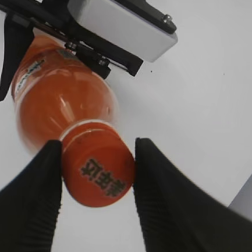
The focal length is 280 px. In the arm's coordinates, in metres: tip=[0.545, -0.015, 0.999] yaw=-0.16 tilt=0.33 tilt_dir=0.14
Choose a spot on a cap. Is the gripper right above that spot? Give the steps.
Cap: pixel (99, 170)
Going straight down, the gripper lands at: (99, 161)
Gap right in the picture ~ -0.003 m
Gap up in the picture ~ 0.002 m
Picture right, in the arm's axes = (cos(yaw), sin(yaw)) = (cos(-0.16), sin(-0.16)) = (0.987, -0.159)
Picture up, in the arm's axes = (-sin(yaw), cos(yaw)) = (0.159, 0.987)
Move = gap right * picture right + gap up * picture up = -0.003 * (0.987, -0.159) + 0.002 * (0.159, 0.987) = (-0.003, 0.002) m
Goal = tip + move = (0.545, -0.015) + (-0.003, 0.002) = (0.542, -0.013) m
Distance to move = sqrt((-0.003)**2 + 0.002**2) = 0.004 m
Lined up (within 0.02 m)? 0.004 < 0.02, so yes
